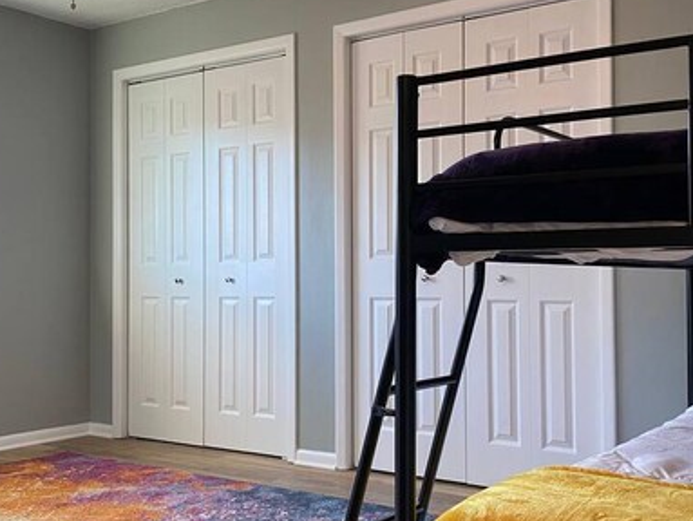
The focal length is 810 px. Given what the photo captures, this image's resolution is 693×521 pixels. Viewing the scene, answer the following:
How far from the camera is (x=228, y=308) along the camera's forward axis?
14.6 ft

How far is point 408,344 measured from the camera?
1.41 meters

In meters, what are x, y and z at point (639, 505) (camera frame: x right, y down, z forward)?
(0.46, 0.39, 1.26)

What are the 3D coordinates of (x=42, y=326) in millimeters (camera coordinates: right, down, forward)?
(-1774, 387, 4796)

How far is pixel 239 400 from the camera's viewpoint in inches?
173

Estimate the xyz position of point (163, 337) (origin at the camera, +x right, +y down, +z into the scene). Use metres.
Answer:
(-1.06, 0.45, 4.76)

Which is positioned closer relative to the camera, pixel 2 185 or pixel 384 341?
pixel 384 341

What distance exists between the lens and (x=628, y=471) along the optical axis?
1572 mm

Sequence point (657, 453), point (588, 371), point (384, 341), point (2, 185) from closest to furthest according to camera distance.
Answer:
1. point (657, 453)
2. point (588, 371)
3. point (384, 341)
4. point (2, 185)

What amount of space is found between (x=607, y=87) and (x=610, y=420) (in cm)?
133

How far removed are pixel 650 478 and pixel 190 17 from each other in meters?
3.84

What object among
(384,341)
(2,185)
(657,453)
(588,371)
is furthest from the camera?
(2,185)

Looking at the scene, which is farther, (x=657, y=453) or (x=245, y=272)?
(x=245, y=272)

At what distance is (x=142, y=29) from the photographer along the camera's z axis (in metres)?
4.82

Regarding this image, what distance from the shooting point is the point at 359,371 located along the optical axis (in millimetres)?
3911

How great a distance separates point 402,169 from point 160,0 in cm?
353

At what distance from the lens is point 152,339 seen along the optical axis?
4.81 m

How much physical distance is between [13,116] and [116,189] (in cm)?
69

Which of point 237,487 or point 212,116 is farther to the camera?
point 212,116

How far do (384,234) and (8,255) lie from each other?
2238 millimetres

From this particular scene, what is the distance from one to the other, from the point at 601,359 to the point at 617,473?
1756mm

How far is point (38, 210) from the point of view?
4794 mm

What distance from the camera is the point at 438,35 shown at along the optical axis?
3.71m
